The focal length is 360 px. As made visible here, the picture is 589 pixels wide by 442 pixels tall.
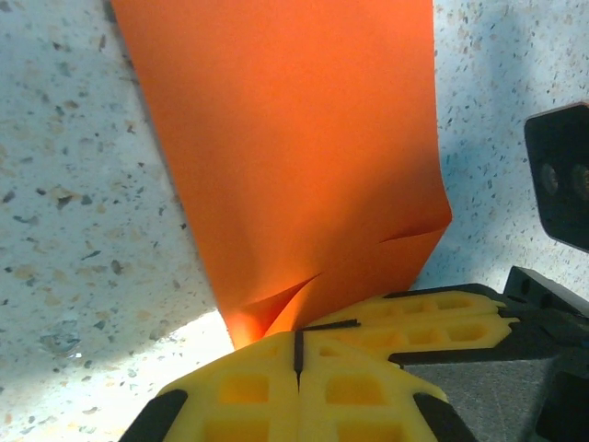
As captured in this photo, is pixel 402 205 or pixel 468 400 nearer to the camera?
pixel 468 400

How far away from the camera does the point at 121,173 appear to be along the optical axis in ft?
0.258

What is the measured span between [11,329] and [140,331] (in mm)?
27

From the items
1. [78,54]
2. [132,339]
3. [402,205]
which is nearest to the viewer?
[78,54]

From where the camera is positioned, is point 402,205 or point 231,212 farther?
point 402,205

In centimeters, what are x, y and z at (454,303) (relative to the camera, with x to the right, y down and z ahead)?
(5.3, 2.8, 11.9)

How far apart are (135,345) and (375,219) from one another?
0.083m

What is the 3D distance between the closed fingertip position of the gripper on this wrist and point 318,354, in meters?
0.016

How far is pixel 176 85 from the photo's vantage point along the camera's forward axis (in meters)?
0.079

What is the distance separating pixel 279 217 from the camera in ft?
0.338

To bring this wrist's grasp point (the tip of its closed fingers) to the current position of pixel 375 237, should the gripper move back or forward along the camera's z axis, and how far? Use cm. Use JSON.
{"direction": "forward", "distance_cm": 3.4}

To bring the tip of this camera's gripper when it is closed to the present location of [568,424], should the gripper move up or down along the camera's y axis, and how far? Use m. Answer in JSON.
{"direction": "down", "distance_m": 0.018}

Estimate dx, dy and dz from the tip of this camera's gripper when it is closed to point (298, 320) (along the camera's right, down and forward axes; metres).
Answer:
(0.000, -0.001, 0.024)

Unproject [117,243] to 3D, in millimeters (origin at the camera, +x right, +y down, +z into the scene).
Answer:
(-41, 5, 82)

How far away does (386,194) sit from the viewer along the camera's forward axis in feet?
0.405

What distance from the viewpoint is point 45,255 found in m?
0.075

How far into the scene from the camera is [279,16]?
0.287 feet

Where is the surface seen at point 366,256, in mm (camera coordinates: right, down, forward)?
(25, 13, 126)

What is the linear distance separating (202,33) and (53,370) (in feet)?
0.277

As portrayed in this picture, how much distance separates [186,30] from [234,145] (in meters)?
0.027

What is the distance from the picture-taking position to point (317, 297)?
4.70 inches

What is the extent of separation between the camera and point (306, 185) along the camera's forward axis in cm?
10.5

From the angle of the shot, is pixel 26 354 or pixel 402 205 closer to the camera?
pixel 26 354

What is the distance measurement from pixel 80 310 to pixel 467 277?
0.161 m

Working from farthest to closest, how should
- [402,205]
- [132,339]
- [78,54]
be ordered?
[402,205] → [132,339] → [78,54]

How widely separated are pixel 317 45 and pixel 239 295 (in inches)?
2.83

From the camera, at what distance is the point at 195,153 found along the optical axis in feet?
0.281
